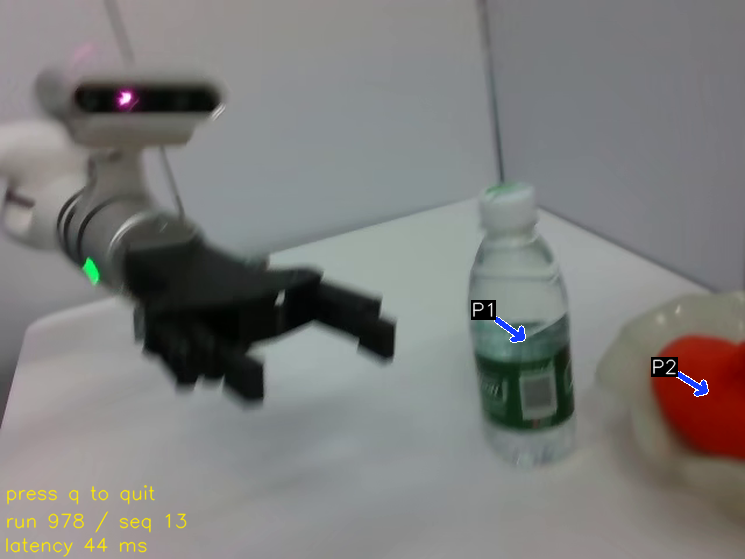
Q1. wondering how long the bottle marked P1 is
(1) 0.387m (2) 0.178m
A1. (2) 0.178m

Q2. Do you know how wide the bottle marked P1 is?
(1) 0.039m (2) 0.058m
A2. (2) 0.058m

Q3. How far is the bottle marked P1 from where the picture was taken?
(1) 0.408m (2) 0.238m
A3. (1) 0.408m

